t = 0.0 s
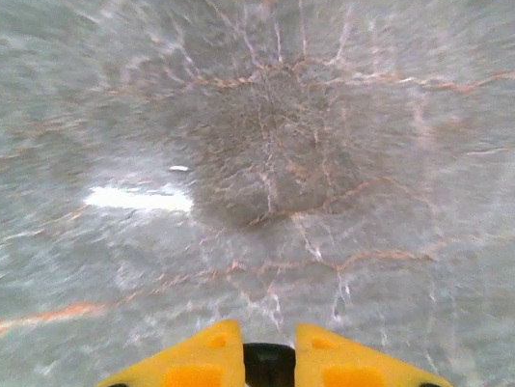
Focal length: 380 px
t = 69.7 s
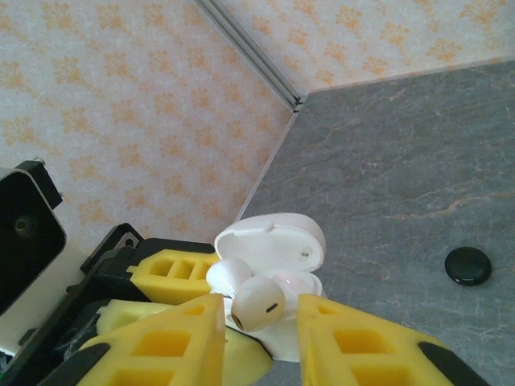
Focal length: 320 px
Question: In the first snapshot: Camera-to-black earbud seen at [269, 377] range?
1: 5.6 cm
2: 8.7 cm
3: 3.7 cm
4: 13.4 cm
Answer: 2

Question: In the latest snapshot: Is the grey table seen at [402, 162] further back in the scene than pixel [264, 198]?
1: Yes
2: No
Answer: 2

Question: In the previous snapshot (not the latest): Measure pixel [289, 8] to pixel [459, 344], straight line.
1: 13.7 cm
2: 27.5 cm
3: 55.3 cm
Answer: 1

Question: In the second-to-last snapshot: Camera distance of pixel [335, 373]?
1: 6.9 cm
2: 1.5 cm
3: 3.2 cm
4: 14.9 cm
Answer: 1

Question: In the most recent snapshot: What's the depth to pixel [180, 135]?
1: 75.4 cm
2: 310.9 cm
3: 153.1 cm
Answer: 1

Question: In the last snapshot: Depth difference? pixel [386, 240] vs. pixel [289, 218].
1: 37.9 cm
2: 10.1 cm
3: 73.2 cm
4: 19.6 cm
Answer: 1

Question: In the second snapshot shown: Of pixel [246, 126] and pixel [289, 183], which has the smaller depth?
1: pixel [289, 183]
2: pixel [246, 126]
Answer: 1

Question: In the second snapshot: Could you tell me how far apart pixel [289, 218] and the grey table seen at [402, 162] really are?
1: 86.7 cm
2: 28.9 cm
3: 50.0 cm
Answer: 3

